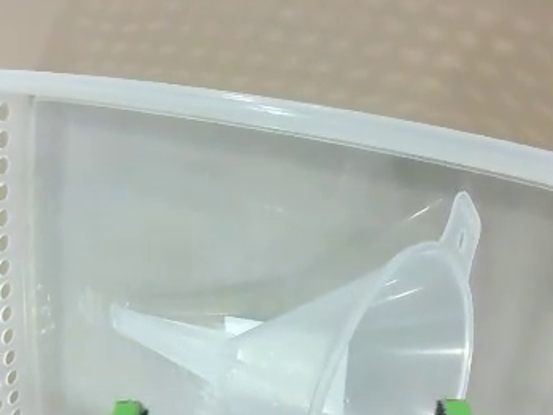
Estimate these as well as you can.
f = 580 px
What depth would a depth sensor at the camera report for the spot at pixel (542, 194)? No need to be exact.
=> 174 mm
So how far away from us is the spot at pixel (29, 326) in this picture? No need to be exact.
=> 265 mm
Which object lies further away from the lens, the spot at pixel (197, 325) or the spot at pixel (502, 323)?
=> the spot at pixel (197, 325)
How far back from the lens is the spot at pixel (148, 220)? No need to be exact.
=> 228 mm
